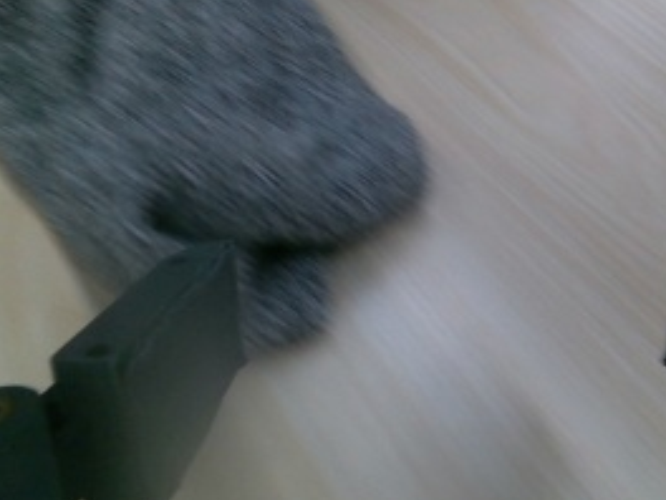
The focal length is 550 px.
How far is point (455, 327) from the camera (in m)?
0.157
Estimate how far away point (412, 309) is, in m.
0.159
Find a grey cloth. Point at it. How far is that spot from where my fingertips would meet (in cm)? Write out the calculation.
Where the fingertips would meet: pixel (451, 266), depth ≈ 11.2 cm
Grey cloth: pixel (172, 109), depth ≈ 16.8 cm
Ahead = object depth − fingertip depth = 16.8 − 11.2 = 5.6 cm
Right of the fingertips ≈ -8.1 cm
Down from the fingertips ≈ -4.5 cm
Distance = √(ahead² + right² + down²) = √(5.6² + (-8.1)² + (-4.5)²) = 10.8 cm
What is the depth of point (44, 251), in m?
0.165
